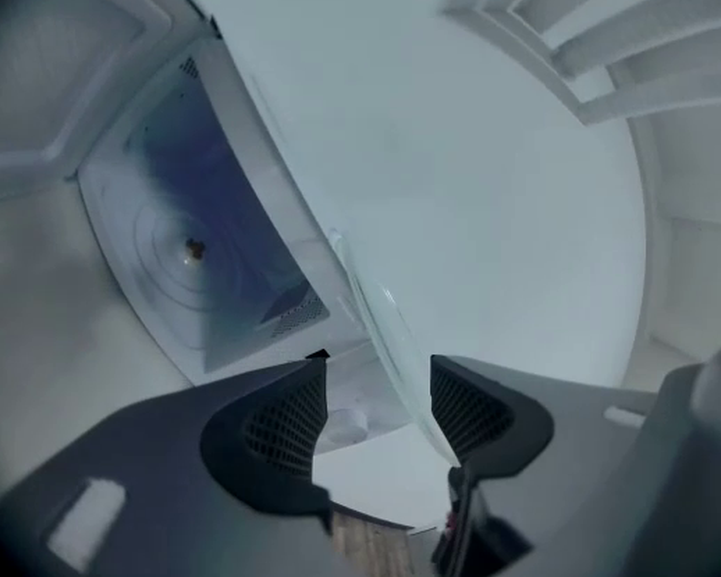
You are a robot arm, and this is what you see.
- Compute the depth of the surface at (224,323) in camera coordinates.
(A) 51.0 centimetres
(B) 27.4 centimetres
- B
- Give the 3D distance separating the surface at (292,292) and the surface at (254,224).
(A) 40.1 centimetres
(B) 18.5 centimetres
- B
- Tell me how far into the scene the surface at (235,364) sits, measured from the camera.
(A) 19.8 centimetres
(B) 4.6 centimetres
(C) 2.2 centimetres
(D) 9.5 centimetres
- A
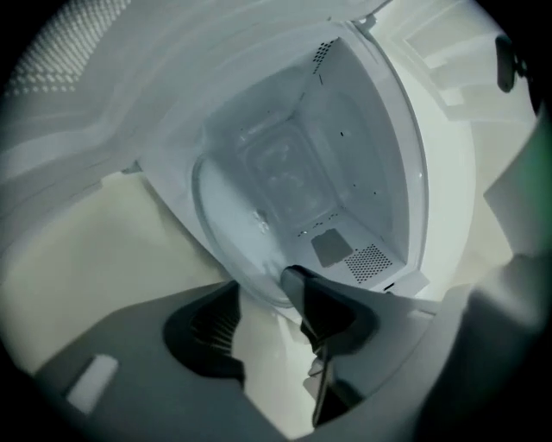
- Compute the depth of the surface at (248,138) in camera coordinates.
(A) 11.4 centimetres
(B) 17.3 centimetres
(C) 7.5 centimetres
(D) 26.2 centimetres
- D
- Give the 3D distance separating the surface at (315,188) and the surface at (268,129).
(A) 19.6 centimetres
(B) 13.8 centimetres
- A
- Tell me how far into the scene the surface at (254,310) sits, measured from the camera.
(A) 9.0 centimetres
(B) 14.0 centimetres
- B
